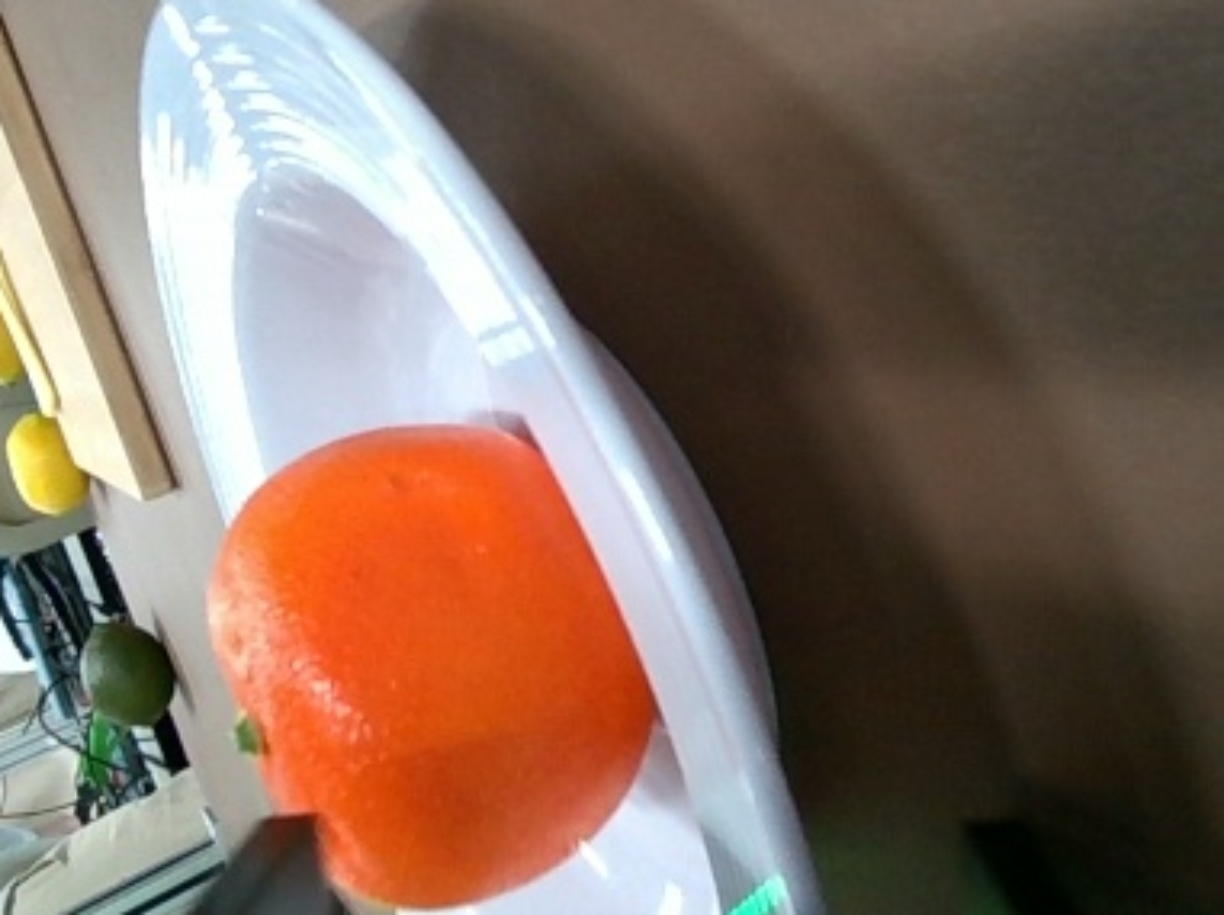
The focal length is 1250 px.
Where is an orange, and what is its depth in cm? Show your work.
Position in the image: (425, 656)
Edges: (334, 445), (522, 882)
Apparent span = √((522 − 334)² + (882 − 445)²) = 476 px
Real span ≈ 7.0 cm
Distance from the camera = focal length × real span ÷ apparent span = 1250 × 7.0 ÷ 476 = 18.4 cm
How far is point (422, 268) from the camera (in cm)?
19.9
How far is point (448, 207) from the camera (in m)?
0.127
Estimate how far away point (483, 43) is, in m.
0.182
